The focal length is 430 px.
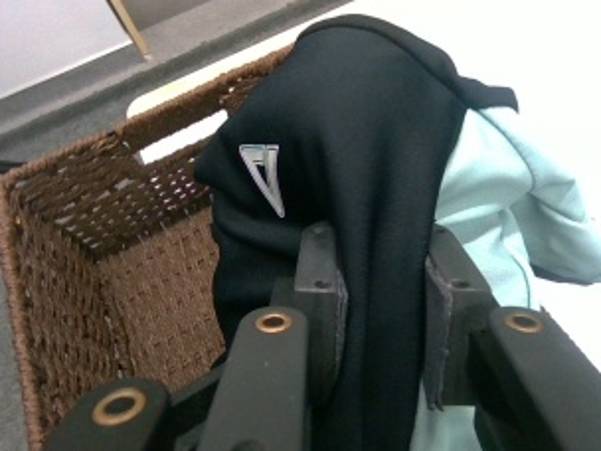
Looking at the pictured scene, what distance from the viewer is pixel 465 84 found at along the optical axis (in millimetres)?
126

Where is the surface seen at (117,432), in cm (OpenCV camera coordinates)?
(-2.2, 2.6, 5.4)

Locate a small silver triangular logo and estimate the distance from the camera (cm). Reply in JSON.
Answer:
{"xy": [263, 175], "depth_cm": 11.9}

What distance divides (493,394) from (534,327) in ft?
0.044

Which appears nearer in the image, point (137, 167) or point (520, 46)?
point (137, 167)

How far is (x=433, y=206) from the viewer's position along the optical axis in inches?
3.78

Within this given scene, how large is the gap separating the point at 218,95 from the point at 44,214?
161 millimetres

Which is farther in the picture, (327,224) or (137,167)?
(137,167)

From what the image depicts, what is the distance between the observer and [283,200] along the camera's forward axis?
12.2 cm

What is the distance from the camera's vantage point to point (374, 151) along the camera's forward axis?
9.5cm

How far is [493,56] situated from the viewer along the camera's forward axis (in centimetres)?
46.0

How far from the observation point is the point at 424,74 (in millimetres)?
116

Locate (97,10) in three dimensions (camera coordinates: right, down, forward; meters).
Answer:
(-0.587, -0.624, 1.290)

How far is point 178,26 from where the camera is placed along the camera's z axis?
1.516 m

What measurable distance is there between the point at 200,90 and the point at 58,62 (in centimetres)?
127.1

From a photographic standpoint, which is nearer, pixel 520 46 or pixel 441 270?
pixel 441 270

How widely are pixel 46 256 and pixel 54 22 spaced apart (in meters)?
1.225

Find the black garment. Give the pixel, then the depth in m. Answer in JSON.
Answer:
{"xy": [356, 190], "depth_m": 0.092}

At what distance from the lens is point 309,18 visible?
1451mm
